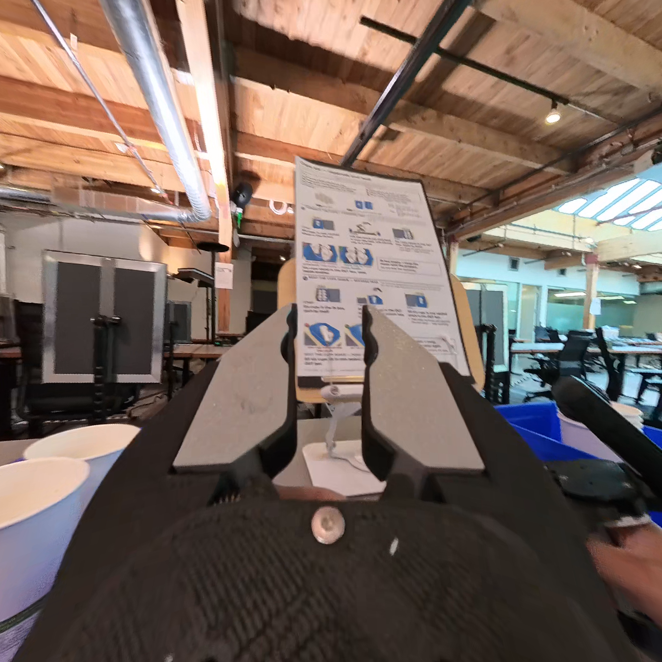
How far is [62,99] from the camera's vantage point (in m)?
3.088

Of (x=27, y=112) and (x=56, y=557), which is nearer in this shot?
(x=56, y=557)

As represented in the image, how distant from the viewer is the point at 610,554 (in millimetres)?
210

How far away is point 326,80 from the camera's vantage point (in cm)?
277.0

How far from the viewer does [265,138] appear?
12.440ft

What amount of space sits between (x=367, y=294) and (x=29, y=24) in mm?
3553

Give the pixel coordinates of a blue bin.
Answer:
(530, 426)

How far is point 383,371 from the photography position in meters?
0.090

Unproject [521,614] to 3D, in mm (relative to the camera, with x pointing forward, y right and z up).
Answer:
(40, 28, -41)

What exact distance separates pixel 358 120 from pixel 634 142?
10.975 ft

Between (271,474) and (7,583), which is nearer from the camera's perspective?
(271,474)

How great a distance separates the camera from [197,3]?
1.602 m

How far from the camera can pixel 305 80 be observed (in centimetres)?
270.6

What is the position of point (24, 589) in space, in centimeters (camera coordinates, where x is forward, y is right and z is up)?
(18.4, -20.3, -17.1)

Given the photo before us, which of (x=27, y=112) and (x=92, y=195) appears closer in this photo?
(x=27, y=112)

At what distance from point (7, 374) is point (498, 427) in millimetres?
2822

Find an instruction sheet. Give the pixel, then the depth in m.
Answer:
[369,272], 0.478 m

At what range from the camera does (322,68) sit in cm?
270.8

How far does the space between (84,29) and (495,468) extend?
3709 mm
